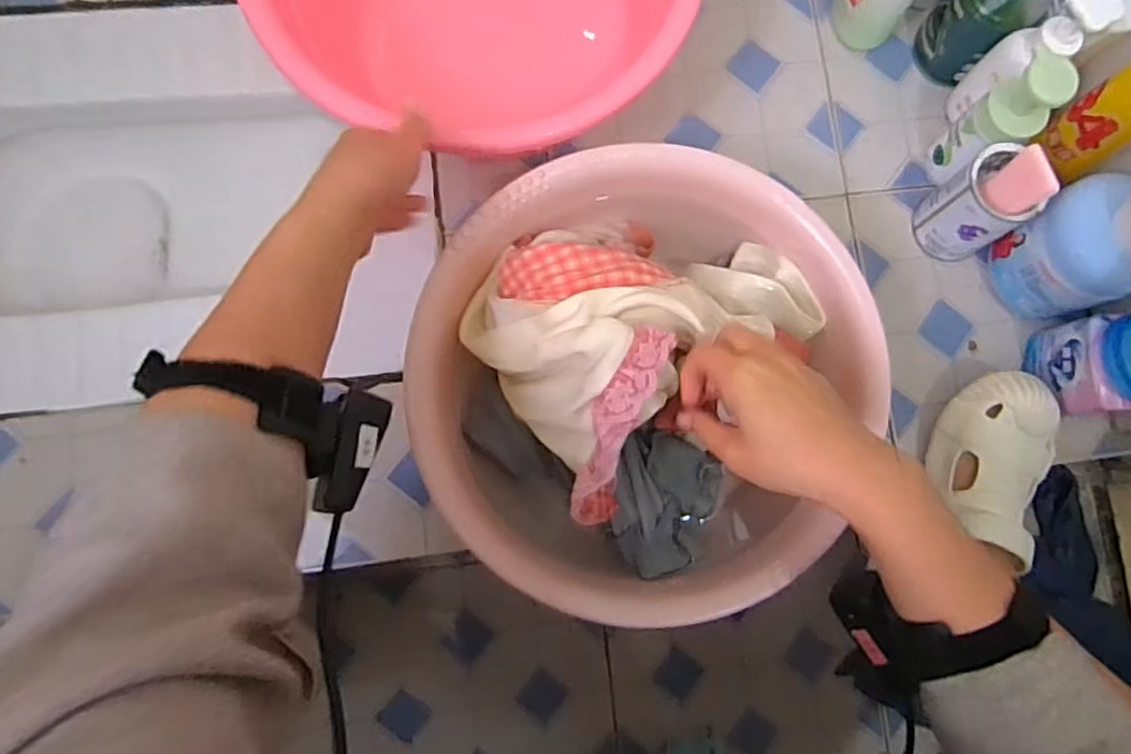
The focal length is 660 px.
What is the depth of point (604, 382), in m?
0.427
